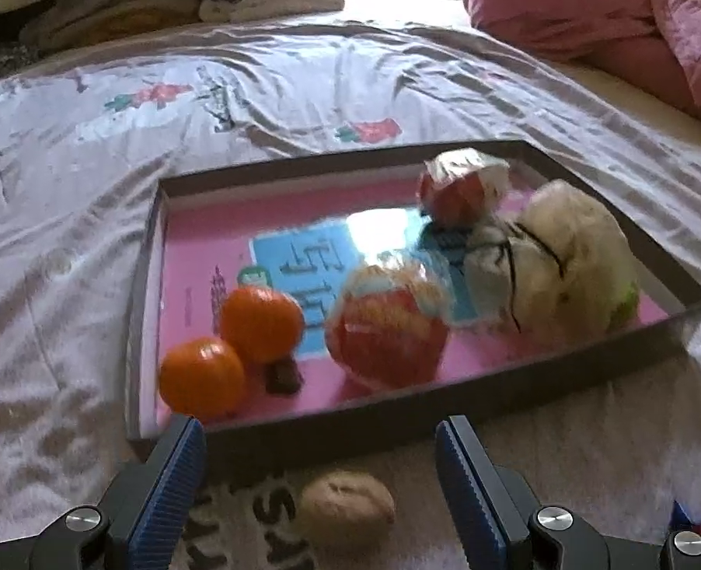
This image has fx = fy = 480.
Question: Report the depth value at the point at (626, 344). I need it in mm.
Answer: Approximately 204 mm

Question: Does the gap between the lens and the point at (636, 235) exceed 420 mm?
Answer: Nope

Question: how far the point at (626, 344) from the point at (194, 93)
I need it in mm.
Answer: Approximately 537 mm

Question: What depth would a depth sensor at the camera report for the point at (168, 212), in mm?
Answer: Approximately 332 mm

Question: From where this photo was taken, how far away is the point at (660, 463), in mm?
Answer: Approximately 178 mm

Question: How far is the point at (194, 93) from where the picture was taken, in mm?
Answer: Approximately 540 mm

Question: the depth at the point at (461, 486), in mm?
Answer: Approximately 97 mm

